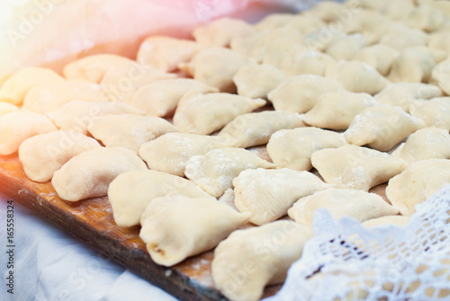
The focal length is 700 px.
Does the raw dumpling at 341,206 lie beyond 20 cm of the camera? True or false?

true

What's the distance from my viewpoint to the uncooked dough dumpling at 185,226?

The camera is 49.3 cm from the uncooked dough dumpling at 185,226.

As seen in the photo, which lies farther from the camera: point 49,145 or point 404,234?

It's point 49,145.

Point 83,172 is how far from the camera?

I'd estimate 55.8 cm.

Give the depth of point 127,209 relative to the camera.

Roughly 52.4 cm from the viewpoint.

How far is the uncooked dough dumpling at 185,226 from point 127,209?

Around 5.6 cm, point to point.

